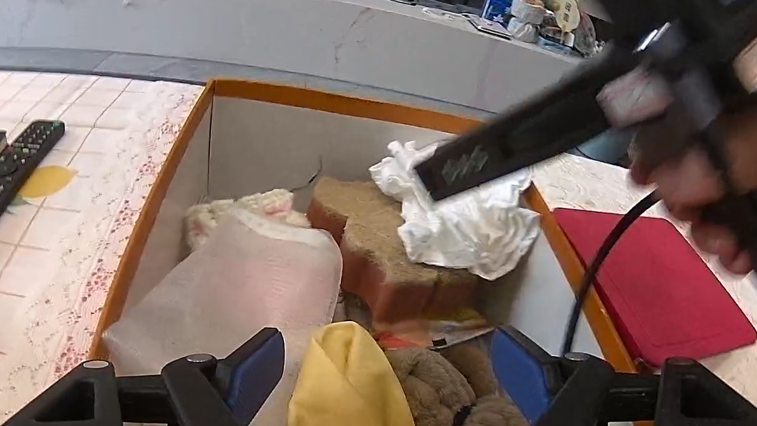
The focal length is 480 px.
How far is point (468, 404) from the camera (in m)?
0.220
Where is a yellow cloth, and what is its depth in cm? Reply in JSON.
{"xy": [348, 416], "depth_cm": 18.3}
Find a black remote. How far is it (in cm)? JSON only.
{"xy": [2, 175], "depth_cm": 30.7}
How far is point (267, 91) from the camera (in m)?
0.309
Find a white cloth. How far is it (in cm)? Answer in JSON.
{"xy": [482, 232], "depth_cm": 26.3}
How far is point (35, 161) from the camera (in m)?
0.340
